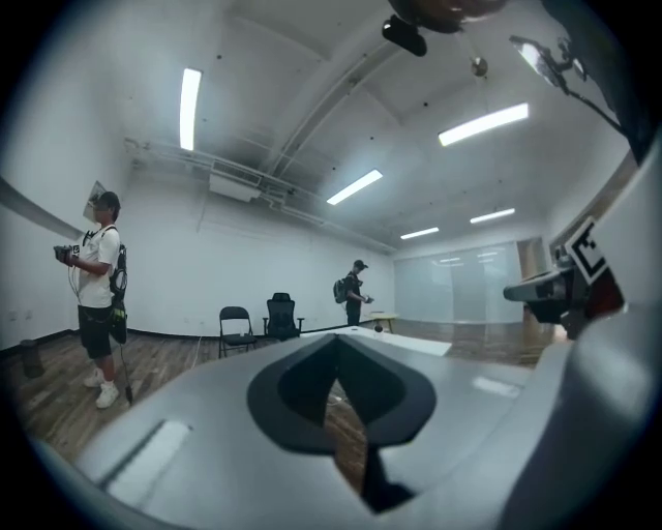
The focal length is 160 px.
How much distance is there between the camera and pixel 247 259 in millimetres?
2748

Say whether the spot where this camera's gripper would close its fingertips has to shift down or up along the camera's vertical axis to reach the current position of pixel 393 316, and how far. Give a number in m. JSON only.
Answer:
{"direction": "down", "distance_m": 0.795}

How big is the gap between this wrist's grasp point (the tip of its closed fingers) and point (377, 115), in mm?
2716

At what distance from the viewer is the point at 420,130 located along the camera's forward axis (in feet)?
6.25

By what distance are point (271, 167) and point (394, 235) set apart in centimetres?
485.5

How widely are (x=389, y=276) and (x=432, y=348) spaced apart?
5.35 metres

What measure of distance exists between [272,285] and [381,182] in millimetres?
3212

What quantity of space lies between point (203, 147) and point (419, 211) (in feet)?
17.59

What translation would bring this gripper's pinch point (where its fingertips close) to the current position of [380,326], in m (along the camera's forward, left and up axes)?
(0.852, -0.309, -0.396)

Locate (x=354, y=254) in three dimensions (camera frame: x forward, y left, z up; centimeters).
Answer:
(468.2, -66.9, 13.3)

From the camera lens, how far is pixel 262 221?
300.2 cm

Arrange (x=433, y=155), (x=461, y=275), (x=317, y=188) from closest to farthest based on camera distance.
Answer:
(x=433, y=155), (x=317, y=188), (x=461, y=275)

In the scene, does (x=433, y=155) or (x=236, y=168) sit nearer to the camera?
(x=236, y=168)

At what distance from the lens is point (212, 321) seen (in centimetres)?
220.2

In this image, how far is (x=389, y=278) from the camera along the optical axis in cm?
577.7

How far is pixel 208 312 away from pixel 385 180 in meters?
4.32

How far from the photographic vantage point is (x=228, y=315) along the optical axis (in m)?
1.75

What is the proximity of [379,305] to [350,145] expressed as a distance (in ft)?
15.47

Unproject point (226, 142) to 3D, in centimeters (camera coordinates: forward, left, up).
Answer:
(184.8, 166.6, 182.9)

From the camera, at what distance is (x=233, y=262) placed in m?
2.57

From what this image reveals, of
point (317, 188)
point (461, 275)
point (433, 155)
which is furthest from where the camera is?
point (461, 275)

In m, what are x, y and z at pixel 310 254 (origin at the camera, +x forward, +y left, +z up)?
(3.682, 0.502, 0.104)

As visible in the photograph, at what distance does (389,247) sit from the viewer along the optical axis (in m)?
5.11

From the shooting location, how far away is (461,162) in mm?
2328

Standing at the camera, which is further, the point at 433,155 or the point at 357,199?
the point at 357,199

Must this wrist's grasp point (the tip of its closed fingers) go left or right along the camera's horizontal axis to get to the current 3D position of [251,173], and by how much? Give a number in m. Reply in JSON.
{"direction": "left", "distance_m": 1.267}
